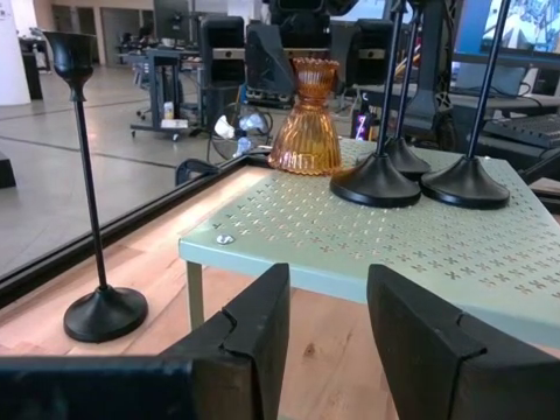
measured depth of the spot at pixel 120,371	4 cm
est. distance the spot at pixel 142,306 to the spot at pixel 168,384	35 cm
the spot at pixel 558,343-to-spot at pixel 142,306 depth gap	20 cm
foreground pick, the spot at pixel 168,384 vs the spot at pixel 376,260	the spot at pixel 168,384
the spot at pixel 57,219 depth value	225 cm
camera range to the spot at pixel 365,238	22 cm
3D dist the spot at pixel 365,238 to the spot at pixel 558,343	10 cm
